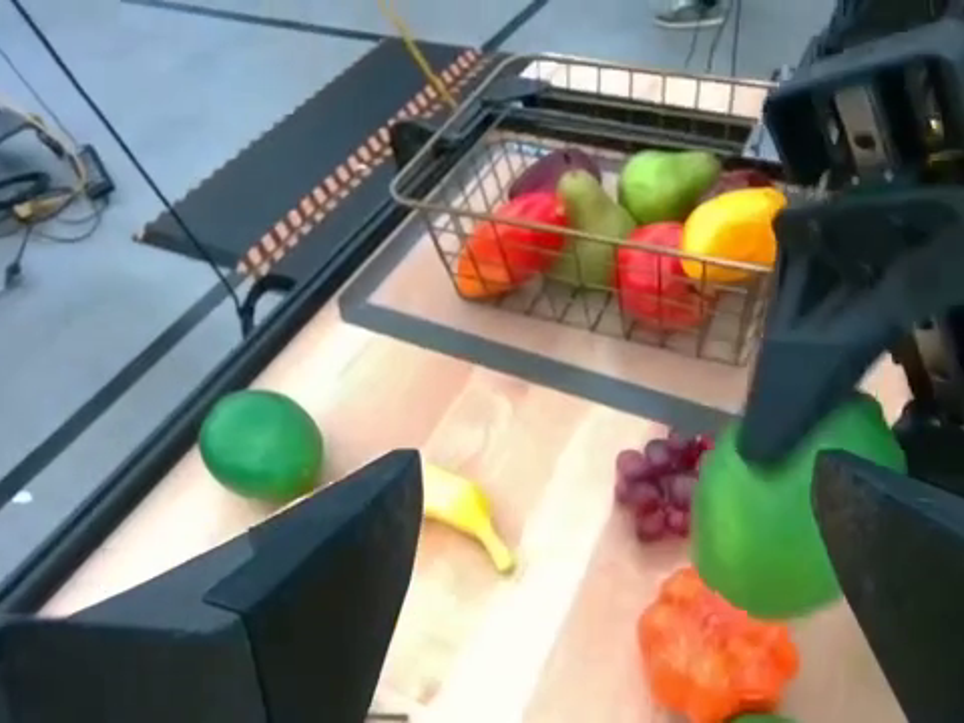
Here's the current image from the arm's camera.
Which side of the gripper, from the camera's view, would an incorrect description put the banana on, right or left?
(A) right
(B) left
=> A
If you stuck a marker halfway between the green lime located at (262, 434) and the banana, which side of the marker would the green lime be on, right or left?
(A) right
(B) left
=> B
After spinning the image a full circle, would the green lime lie left or right of centre?
(A) right
(B) left
=> B
